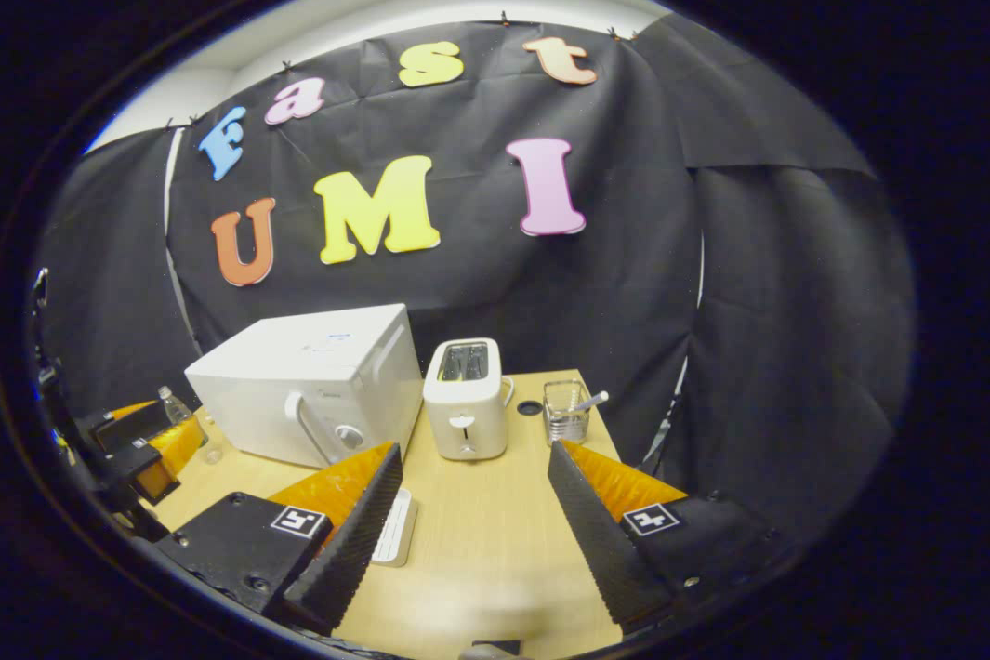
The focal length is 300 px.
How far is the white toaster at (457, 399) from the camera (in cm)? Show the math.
True size ≈ 11.4 cm
Opposite edges: (424, 402), (500, 397)
Size in the image = √((500 − 424)² + (402 − 397)²) = 76 px
Distance from the camera = focal length × true size ÷ size in the image = 300 × 11.4 ÷ 76 = 45.0 cm
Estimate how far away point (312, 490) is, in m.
0.090
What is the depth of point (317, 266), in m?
0.777
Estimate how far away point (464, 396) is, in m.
0.428
